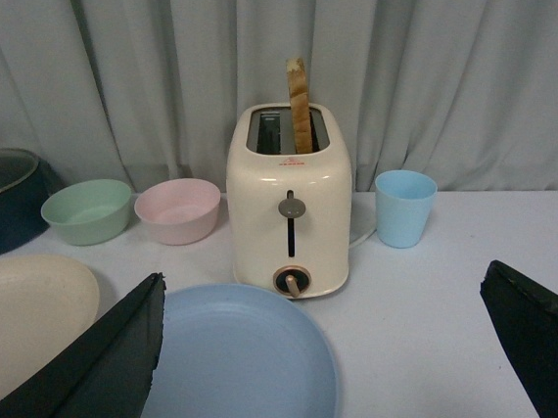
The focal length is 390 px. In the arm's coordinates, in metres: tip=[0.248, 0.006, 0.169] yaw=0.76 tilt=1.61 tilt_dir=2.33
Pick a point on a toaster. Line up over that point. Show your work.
Toaster: pixel (291, 207)
Going straight down, the gripper lands: below the image
Offset right in the image ≈ 0.001 m
Offset up in the image ≈ 0.226 m
Image right, in the arm's axes = (cos(yaw), sin(yaw)) = (cos(0.76), sin(0.76)) = (0.725, 0.689)
Image up, in the arm's axes = (-sin(yaw), cos(yaw)) = (-0.689, 0.725)
Move = offset right × image right + offset up × image up = 0.001 × (0.725, 0.689) + 0.226 × (-0.689, 0.725) = (-0.155, 0.165) m
Goal = tip + move = (0.248, 0.006) + (-0.155, 0.165) = (0.093, 0.171) m
Distance to move = √((-0.155)² + 0.165²) = 0.226 m
Lined up to begin with (within 0.02 m)? 0.226 ≥ 0.02, so no
